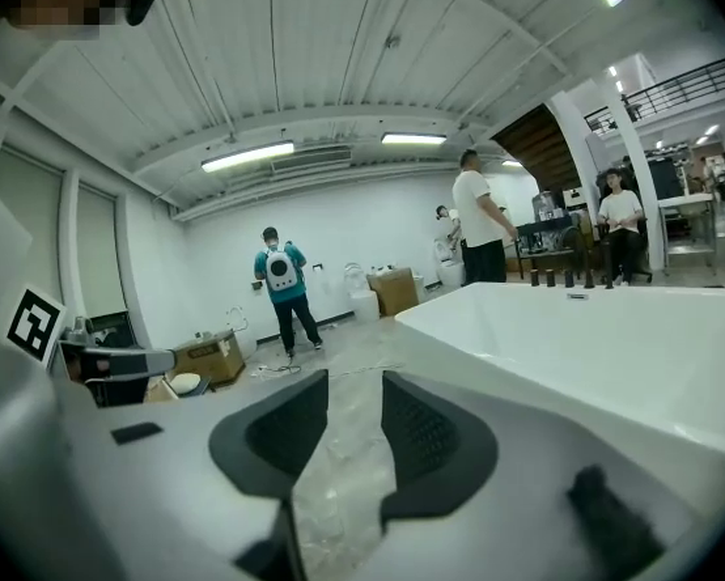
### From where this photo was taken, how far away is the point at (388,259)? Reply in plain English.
Relative to the camera, the point at (388,259) sits at a depth of 392 centimeters.

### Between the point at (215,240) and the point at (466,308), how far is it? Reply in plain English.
Measured point to point, the point at (466,308) and the point at (215,240) are 399 centimeters apart.

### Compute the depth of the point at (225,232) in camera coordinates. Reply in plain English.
Looking through the camera, the point at (225,232) is about 309 centimeters away.

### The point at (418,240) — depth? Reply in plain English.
The range from the camera to the point at (418,240) is 405 centimeters.

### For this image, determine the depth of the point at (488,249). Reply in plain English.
The point at (488,249) lies at roughly 153 centimeters from the camera.

